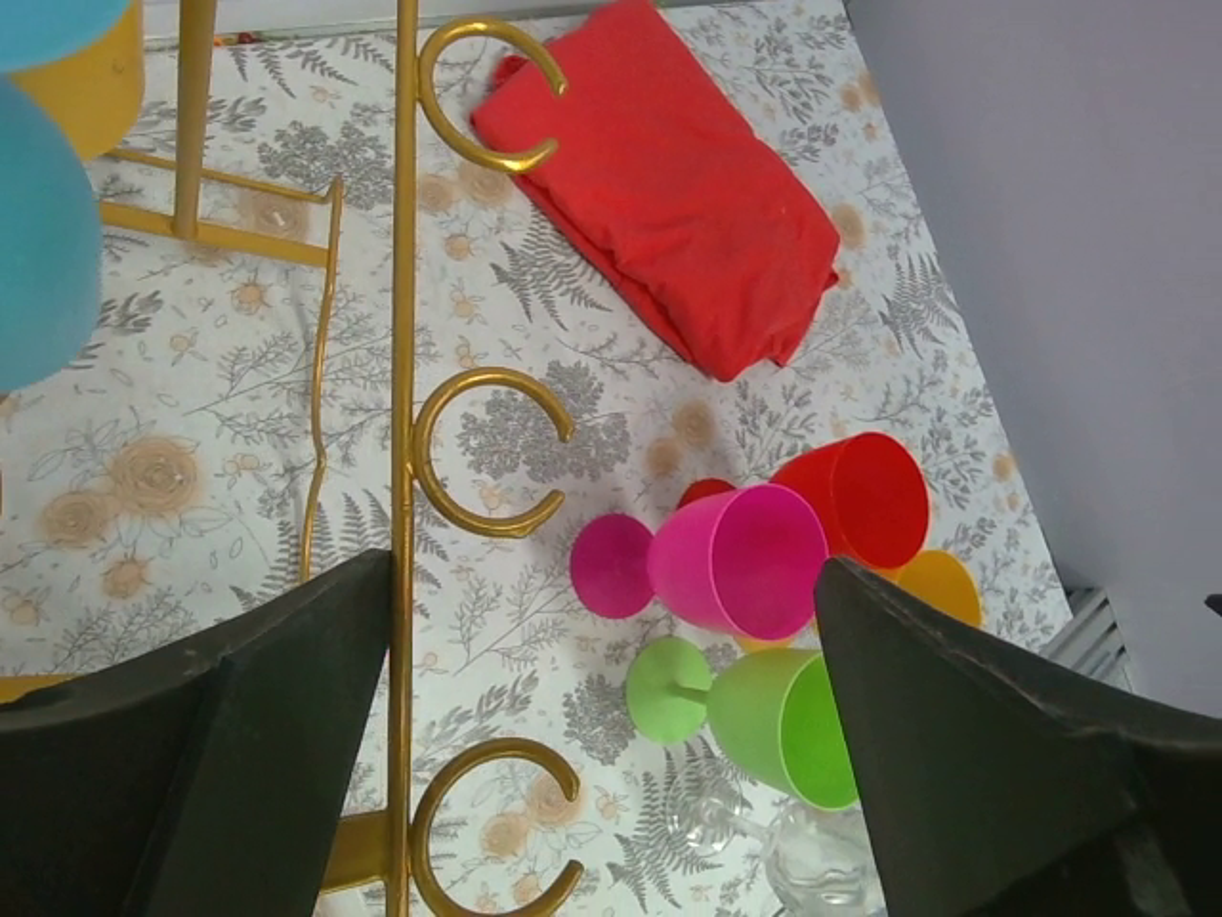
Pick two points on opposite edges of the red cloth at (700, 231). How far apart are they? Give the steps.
True span: about 29.0 cm
Opposite edges: (558, 62), (796, 346)
Apparent span = sqrt((796 - 558)^2 + (346 - 62)^2) = 371 px
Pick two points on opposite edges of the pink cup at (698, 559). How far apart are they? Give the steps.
True span: about 6.9 cm
Opposite edges: (689, 621), (708, 497)
Apparent span = sqrt((708 - 689)^2 + (621 - 497)^2) = 125 px
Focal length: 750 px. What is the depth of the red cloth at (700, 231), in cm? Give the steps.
Distance from the camera = focal length * true span / apparent span = 750 * 29.0 / 371 = 58.6 cm
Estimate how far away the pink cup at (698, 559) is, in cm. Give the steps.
Distance from the camera = focal length * true span / apparent span = 750 * 6.9 / 125 = 41.4 cm
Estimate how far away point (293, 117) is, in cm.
46.8
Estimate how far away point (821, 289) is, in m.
0.65
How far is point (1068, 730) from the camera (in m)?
0.07
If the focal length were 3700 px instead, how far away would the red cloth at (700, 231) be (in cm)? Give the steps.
Distance from the camera = focal length * true span / apparent span = 3700 * 29.0 / 371 = 289.2 cm
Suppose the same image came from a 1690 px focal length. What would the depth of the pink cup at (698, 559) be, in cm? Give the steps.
Distance from the camera = focal length * true span / apparent span = 1690 * 6.9 / 125 = 93.3 cm
